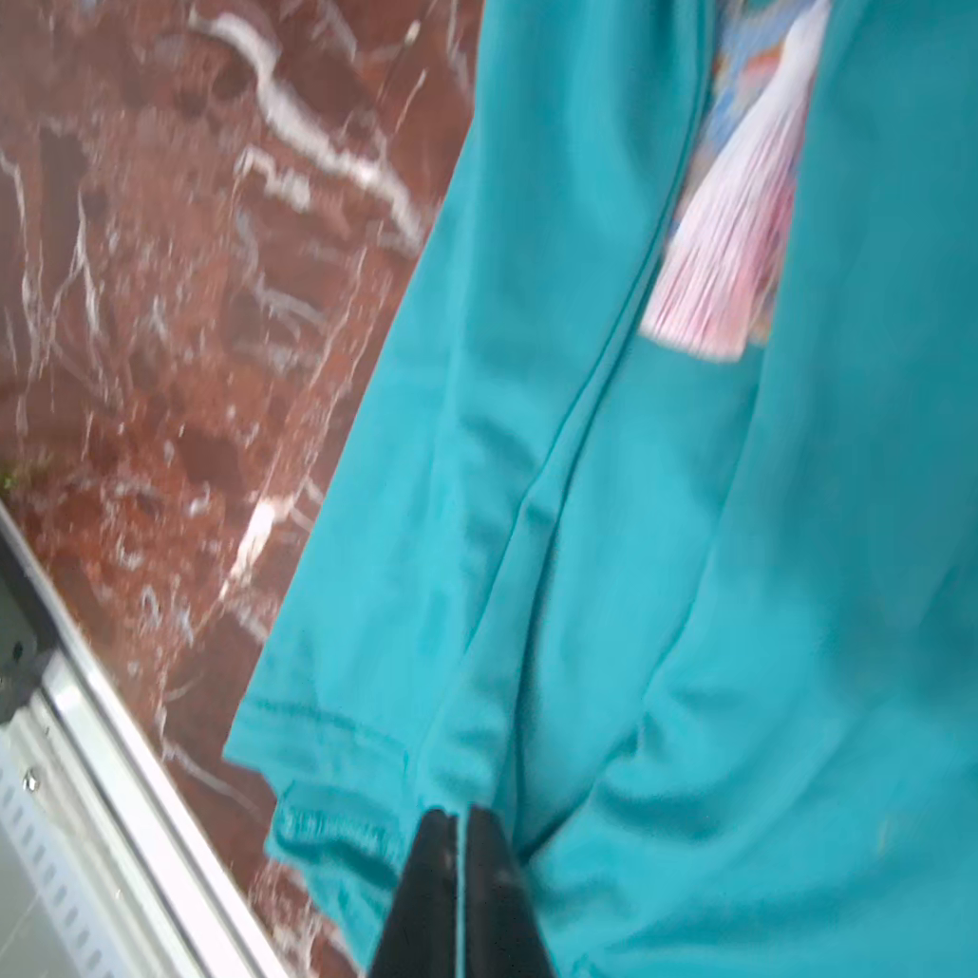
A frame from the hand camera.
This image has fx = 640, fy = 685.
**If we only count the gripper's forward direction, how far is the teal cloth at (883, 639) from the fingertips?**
5 centimetres

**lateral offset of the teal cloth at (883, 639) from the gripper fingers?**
9 centimetres to the right

